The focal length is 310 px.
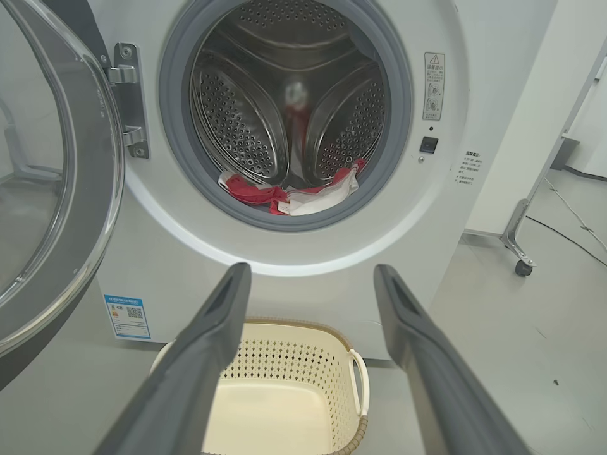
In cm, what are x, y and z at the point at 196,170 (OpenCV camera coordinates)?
(-15.1, -8.0, 44.7)

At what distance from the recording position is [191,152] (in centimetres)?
43.8

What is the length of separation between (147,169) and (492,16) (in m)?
0.472

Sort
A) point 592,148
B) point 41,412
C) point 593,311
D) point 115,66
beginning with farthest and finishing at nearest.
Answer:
point 592,148, point 593,311, point 41,412, point 115,66

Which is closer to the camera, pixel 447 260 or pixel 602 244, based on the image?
pixel 447 260

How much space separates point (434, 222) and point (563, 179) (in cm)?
292.2

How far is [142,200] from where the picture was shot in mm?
454

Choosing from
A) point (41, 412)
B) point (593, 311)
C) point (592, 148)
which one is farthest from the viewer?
point (592, 148)

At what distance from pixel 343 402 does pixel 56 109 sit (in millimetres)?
511

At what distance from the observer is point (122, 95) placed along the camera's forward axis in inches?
15.32

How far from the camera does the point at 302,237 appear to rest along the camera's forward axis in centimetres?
49.0

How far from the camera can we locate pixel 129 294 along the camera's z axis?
21.04 inches

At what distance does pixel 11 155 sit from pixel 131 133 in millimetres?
159

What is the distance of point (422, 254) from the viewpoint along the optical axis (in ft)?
1.590

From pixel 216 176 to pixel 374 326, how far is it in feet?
1.250

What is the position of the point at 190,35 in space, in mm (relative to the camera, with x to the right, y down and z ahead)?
(-133, -226, 374)

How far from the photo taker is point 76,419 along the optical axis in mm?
473

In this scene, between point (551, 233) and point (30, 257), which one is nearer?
point (30, 257)

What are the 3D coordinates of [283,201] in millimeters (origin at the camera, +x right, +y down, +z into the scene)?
(-31, -41, 501)

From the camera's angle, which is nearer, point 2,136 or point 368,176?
point 2,136

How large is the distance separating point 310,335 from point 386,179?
0.293 meters

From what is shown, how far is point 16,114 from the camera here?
0.830 feet

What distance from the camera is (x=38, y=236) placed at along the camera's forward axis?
0.287m
